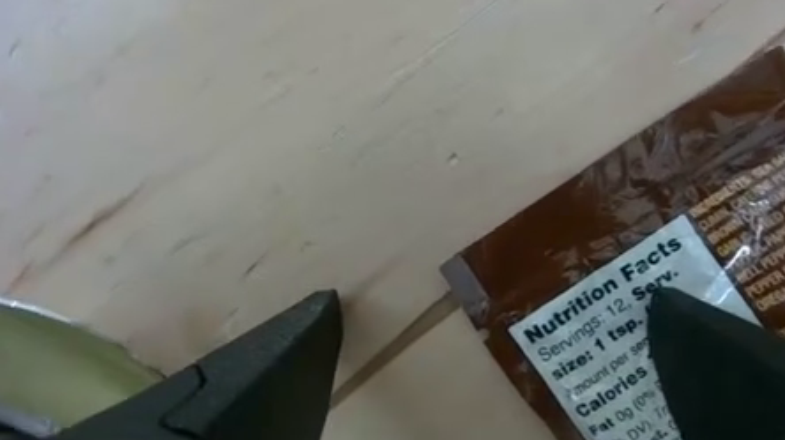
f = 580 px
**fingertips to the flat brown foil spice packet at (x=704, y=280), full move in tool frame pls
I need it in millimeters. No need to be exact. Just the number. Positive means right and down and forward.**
(+35, -11, -8)

